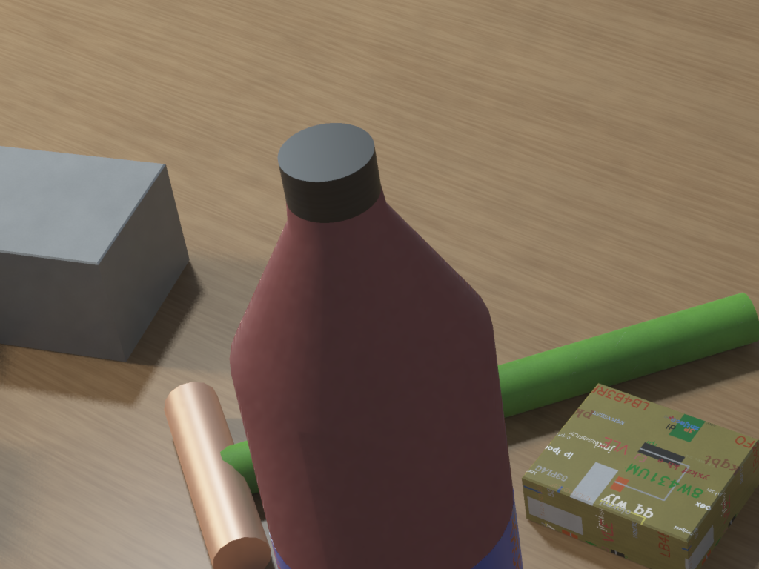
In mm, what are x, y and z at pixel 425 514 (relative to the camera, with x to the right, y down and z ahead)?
(15, 75, 651)

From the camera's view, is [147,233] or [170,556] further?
[147,233]

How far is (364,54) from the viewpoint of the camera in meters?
1.213

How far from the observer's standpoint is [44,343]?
103.3 cm

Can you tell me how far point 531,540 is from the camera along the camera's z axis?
892mm

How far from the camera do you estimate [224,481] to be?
2.982 feet

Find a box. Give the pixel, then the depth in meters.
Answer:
(642, 480), 0.873 meters

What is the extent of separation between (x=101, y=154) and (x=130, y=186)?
0.489 feet

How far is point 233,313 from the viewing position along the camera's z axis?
40.96 inches

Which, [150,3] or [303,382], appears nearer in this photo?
[303,382]

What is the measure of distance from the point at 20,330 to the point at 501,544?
1.374 ft

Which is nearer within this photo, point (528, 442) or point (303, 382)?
point (303, 382)

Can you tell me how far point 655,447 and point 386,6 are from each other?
0.456 metres

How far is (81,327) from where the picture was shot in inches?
39.95

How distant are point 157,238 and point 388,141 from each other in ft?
0.553

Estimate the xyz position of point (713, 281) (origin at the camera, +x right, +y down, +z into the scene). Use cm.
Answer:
(17.0, -0.2, 101.1)

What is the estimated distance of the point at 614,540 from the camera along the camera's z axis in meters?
0.873

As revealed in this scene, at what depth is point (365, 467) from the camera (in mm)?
633
